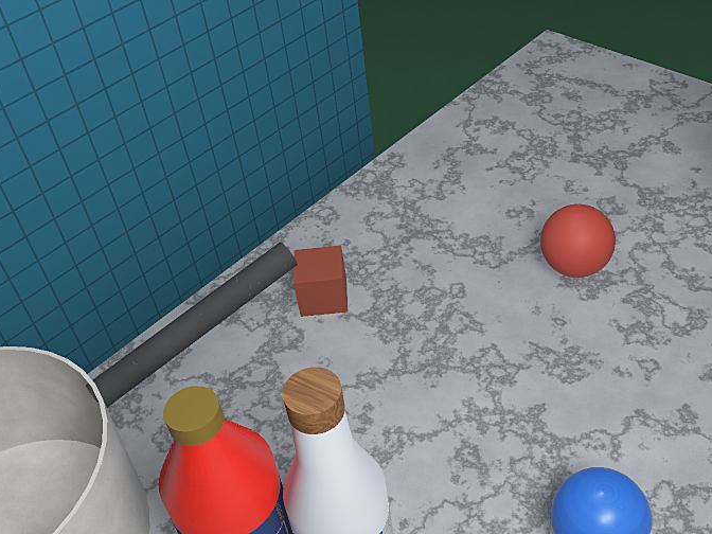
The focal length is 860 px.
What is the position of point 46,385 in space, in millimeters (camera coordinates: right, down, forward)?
(-236, 90, 663)

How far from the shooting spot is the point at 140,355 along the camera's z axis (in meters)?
0.613

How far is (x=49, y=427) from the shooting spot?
0.703m

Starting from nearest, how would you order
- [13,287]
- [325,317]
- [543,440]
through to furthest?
[543,440] < [325,317] < [13,287]

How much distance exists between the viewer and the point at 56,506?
2.193 feet

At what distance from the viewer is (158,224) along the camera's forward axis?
1.242 meters

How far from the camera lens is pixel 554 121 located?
96.4 cm

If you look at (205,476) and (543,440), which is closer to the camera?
(205,476)

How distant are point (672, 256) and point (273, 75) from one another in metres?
0.701

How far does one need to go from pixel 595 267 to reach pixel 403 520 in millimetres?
285

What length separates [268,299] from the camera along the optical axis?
0.810 meters

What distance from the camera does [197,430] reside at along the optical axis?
1.493 feet

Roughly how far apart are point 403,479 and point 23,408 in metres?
0.303

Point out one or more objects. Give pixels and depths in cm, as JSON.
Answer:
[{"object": "block", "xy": [320, 281], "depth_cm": 75.9}, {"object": "ball", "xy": [577, 241], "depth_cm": 74.2}, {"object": "bottle", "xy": [218, 472], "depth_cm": 47.6}]

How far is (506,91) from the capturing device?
101.5 centimetres

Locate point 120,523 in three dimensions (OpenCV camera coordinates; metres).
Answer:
(-0.160, 0.175, 0.591)

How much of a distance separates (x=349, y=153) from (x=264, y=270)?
0.890 meters

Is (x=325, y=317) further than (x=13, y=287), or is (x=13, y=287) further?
(x=13, y=287)
